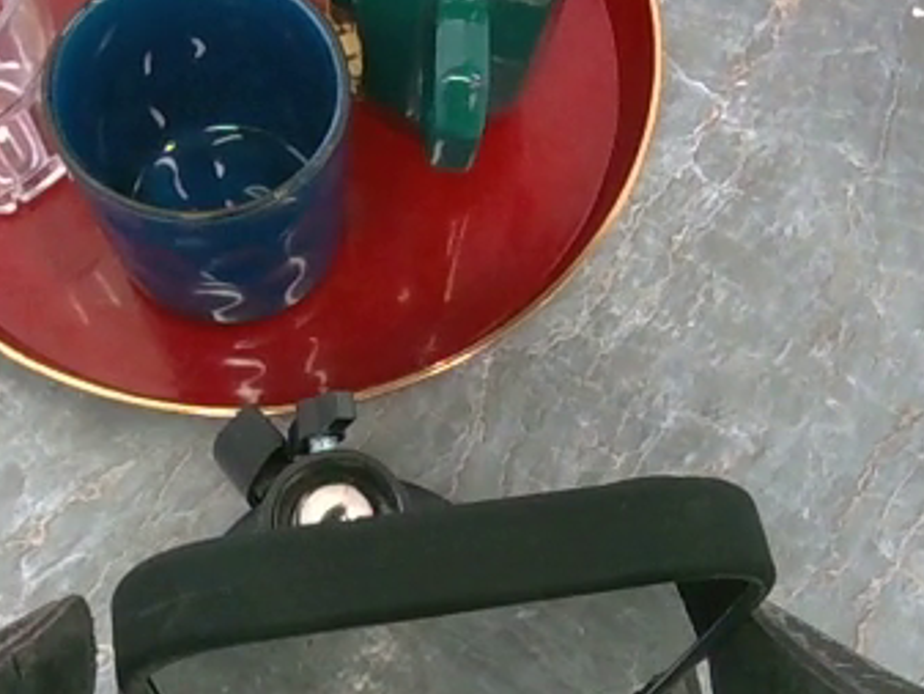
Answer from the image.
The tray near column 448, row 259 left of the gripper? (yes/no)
No.

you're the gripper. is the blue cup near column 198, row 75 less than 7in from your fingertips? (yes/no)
No.

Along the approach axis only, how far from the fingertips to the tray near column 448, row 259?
Approximately 23.4cm.

